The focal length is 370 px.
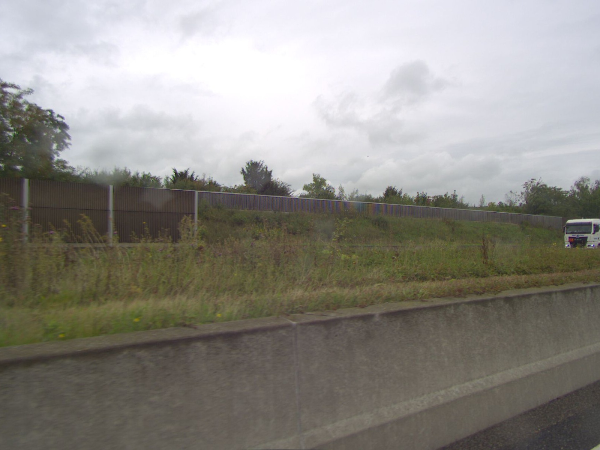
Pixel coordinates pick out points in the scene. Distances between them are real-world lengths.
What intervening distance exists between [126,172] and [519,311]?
109 feet

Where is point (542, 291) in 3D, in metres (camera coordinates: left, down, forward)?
(-2.40, 0.63, 3.76)

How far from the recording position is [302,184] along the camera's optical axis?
4313cm

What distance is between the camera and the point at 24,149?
80.1 ft

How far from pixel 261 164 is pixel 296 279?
3618 centimetres

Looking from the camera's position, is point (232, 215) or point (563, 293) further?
point (232, 215)

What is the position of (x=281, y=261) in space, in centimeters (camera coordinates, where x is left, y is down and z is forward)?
(27, 50, 519)

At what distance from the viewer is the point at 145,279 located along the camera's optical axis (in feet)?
11.7

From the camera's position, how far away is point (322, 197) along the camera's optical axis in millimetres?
39248

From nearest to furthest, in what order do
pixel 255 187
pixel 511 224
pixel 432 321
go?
1. pixel 432 321
2. pixel 255 187
3. pixel 511 224

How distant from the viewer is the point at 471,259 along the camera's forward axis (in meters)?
6.65

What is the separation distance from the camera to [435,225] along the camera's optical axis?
1658 inches

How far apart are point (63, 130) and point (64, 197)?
83.5 feet

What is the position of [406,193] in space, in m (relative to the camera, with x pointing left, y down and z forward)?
(-14.44, -4.09, 51.02)

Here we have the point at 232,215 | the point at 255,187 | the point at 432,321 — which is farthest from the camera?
the point at 255,187

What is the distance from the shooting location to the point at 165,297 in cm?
337

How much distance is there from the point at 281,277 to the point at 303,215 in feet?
104

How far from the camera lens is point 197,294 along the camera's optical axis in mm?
3452

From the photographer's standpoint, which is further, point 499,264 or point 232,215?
point 232,215

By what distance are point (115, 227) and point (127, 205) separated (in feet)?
4.55

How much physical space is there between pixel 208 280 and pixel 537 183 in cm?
8499

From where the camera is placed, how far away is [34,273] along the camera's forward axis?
332cm
